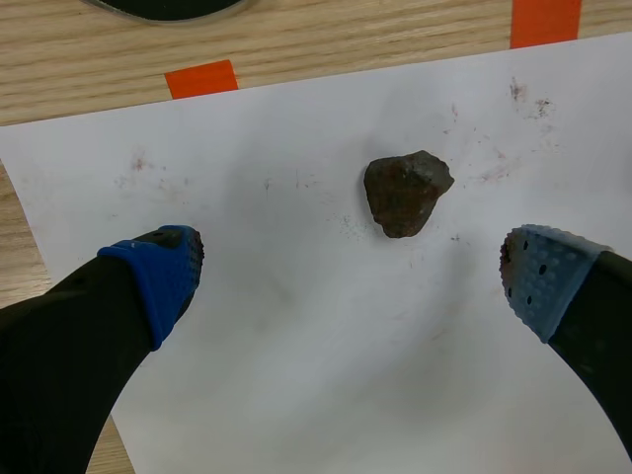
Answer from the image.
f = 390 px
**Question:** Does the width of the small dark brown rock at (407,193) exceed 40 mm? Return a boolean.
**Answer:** false

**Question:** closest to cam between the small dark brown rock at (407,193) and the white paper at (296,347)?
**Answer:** the small dark brown rock

